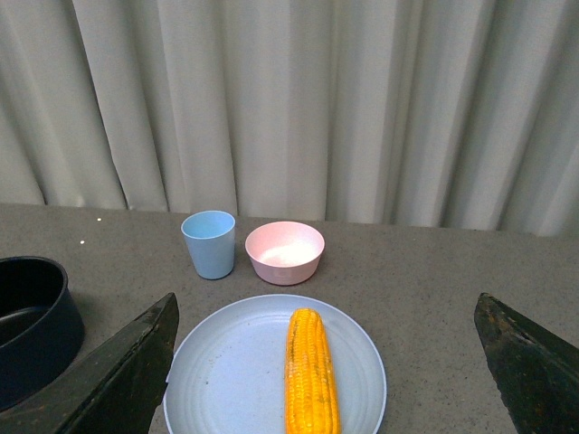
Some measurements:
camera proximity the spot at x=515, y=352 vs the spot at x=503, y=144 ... the spot at x=515, y=352
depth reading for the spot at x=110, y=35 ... 54.0 cm
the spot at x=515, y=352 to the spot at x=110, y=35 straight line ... 64.1 cm
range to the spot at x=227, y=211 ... 71.1 cm
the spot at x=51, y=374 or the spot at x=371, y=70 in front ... the spot at x=51, y=374
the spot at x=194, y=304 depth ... 50.3 cm
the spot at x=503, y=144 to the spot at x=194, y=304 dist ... 55.5 cm
